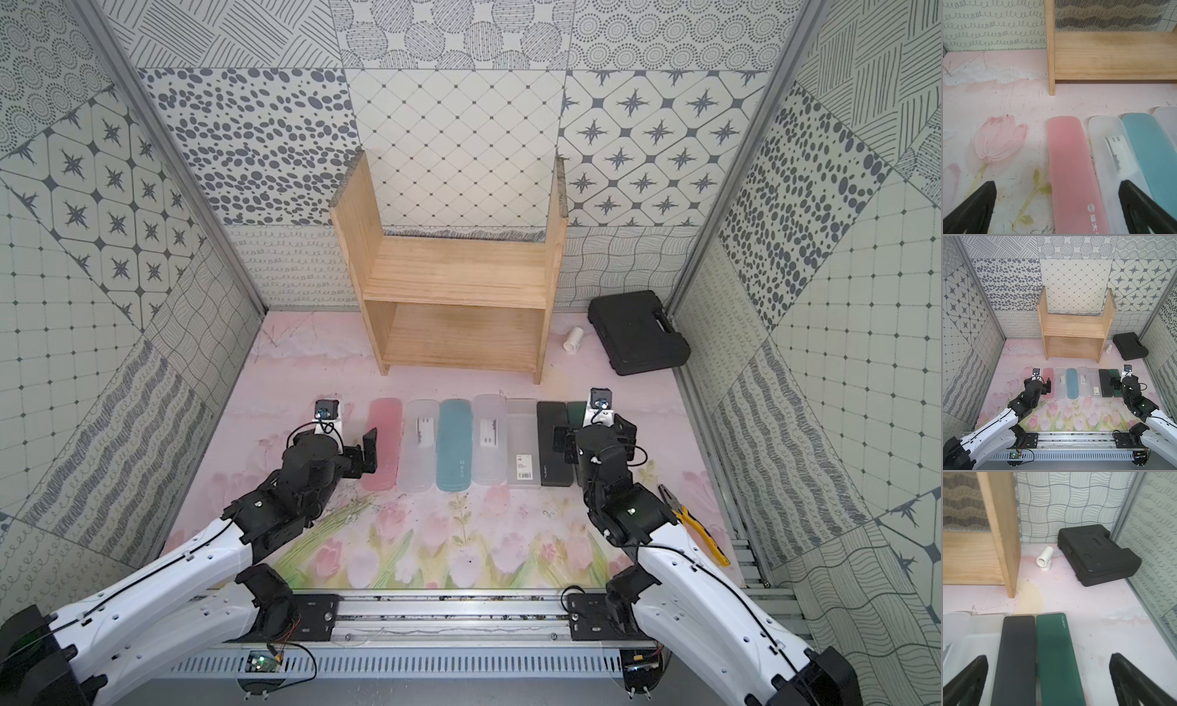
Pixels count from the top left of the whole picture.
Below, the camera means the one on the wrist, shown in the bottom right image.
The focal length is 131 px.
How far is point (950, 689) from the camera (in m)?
0.067
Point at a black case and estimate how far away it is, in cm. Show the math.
Position in the image: (1018, 654)
Edge pixels: (997, 660), (1036, 661)
Size in pixels = √((1036 - 997)² + (661 - 660)²) = 39 px
Physical size ≈ 6.8 cm
Depth = focal length × physical size / size in pixels = 131 × 6.8 / 39 = 22.8 cm
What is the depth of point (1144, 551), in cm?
44.4
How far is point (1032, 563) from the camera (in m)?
0.450
